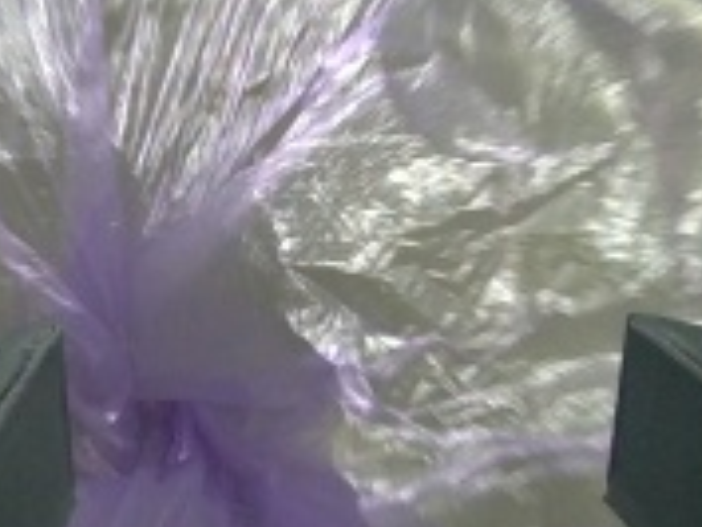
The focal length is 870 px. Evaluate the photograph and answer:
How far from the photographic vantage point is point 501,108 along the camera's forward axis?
20.7 centimetres

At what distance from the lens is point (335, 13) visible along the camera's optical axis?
0.206 meters

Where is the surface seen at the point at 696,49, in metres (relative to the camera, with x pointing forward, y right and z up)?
(0.184, 0.069, 0.043)

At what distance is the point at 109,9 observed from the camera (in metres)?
0.190

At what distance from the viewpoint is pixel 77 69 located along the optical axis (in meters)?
0.188

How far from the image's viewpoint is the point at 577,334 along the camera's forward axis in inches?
7.91

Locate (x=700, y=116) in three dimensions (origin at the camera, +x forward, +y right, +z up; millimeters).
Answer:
(184, 70, 30)

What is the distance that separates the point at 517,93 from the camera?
206 millimetres

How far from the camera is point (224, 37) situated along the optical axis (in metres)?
0.200

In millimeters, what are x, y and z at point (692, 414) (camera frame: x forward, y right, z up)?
(89, 34, -15)

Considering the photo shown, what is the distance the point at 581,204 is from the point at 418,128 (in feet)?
0.136

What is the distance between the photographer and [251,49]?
0.202m

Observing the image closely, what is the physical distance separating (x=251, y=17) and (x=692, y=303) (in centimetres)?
11.5

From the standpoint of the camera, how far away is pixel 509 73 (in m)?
0.205
